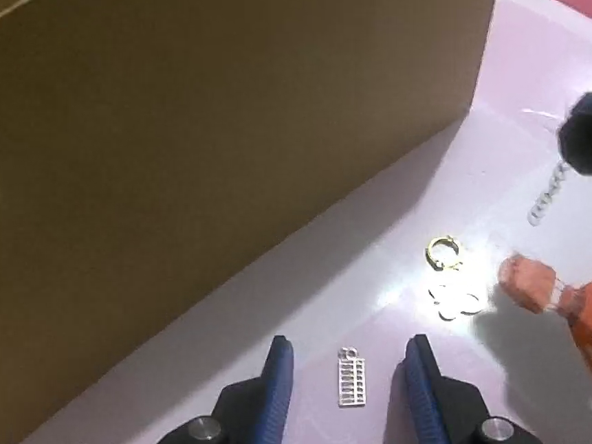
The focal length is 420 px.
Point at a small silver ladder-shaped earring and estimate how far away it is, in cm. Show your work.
Pixel: (351, 383)
Endpoints: (351, 347), (352, 407)
Size in the image = sqrt((352 - 351)^2 + (407 - 347)^2) = 60 px
Real size: about 1.8 cm
Depth = focal length * real size / size in the image = 420 * 1.8 / 60 = 12.6 cm
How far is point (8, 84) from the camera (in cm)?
4.7
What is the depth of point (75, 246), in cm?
8.0
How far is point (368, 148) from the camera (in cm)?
14.4
